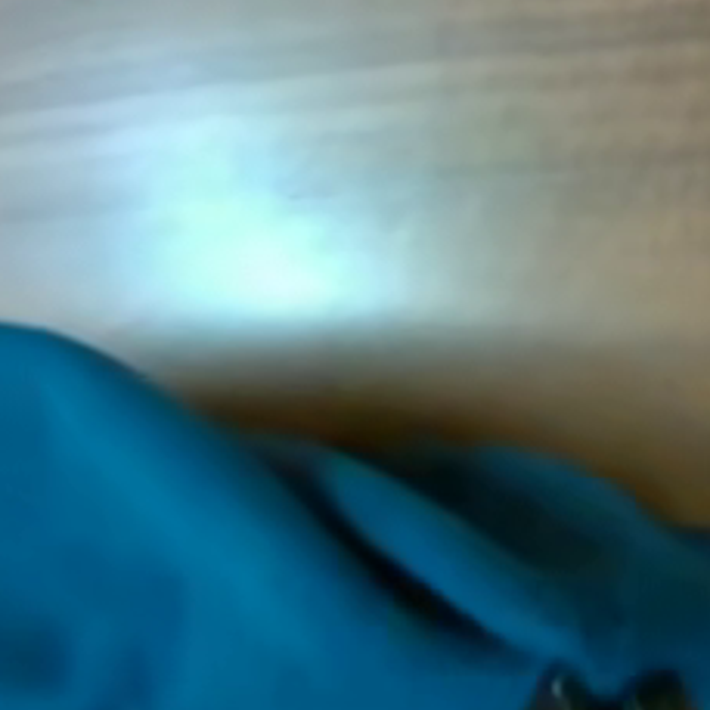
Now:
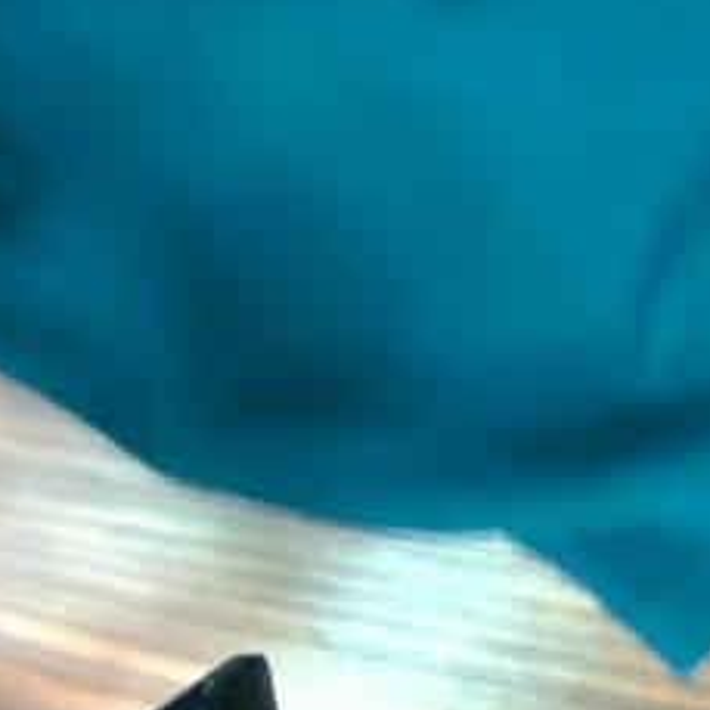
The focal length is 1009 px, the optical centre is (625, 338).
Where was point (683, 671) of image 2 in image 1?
out of view
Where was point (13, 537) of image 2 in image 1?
out of view
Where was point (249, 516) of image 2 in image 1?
out of view
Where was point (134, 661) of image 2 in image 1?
out of view
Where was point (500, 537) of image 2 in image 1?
out of view
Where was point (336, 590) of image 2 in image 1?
out of view
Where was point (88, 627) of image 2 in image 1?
out of view
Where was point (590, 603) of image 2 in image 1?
out of view
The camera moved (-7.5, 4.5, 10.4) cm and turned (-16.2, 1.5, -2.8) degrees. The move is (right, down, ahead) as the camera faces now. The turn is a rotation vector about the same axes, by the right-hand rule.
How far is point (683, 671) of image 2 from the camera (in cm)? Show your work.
In image 1: out of view, so can't triangulate
Depth by eye ~ 28.3 cm
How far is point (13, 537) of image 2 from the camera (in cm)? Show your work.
In image 1: out of view, so can't triangulate
Depth by eye ~ 33.7 cm
